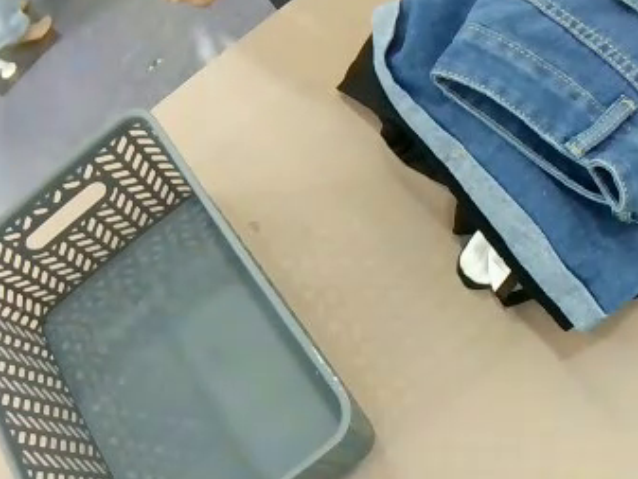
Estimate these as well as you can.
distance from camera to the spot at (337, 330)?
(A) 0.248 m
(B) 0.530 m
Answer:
(B)
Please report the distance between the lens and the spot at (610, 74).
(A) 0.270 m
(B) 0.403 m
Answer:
(B)
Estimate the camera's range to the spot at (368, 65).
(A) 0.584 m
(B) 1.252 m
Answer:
(A)
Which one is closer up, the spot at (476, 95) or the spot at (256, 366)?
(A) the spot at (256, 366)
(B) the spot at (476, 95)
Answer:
(B)
